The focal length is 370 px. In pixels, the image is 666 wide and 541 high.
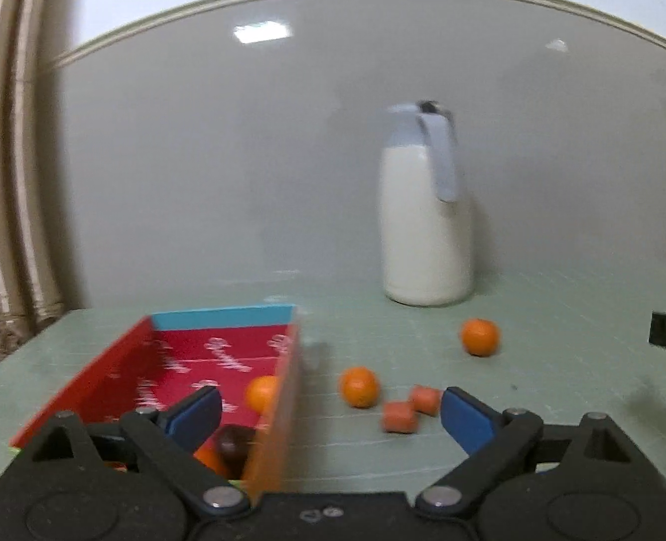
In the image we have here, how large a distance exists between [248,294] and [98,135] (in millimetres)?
436

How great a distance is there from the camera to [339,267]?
624 millimetres

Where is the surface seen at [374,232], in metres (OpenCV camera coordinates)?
(0.068, -0.063, 0.610)

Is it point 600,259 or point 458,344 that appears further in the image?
point 600,259

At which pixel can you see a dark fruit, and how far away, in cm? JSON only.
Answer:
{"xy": [231, 444], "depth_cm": 20.4}

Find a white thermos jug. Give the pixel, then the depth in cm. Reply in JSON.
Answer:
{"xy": [425, 223], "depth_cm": 44.7}

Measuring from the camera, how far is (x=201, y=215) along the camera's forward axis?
610 mm

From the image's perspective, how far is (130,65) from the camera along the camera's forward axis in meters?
0.549

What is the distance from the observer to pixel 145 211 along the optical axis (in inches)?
24.03

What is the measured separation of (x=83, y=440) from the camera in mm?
69

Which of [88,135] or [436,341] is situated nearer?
[436,341]

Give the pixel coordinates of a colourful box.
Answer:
[288, 403]

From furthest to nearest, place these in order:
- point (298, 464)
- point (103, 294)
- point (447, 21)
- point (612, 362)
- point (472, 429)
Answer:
point (103, 294) → point (447, 21) → point (612, 362) → point (298, 464) → point (472, 429)

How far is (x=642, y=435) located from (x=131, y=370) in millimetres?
439

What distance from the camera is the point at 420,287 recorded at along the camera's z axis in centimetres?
47.1

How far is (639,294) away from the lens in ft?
1.397

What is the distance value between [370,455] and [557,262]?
1.867 feet

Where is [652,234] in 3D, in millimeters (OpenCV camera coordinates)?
(696, -97, 586)

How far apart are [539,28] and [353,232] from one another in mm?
547

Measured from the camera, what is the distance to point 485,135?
0.567m
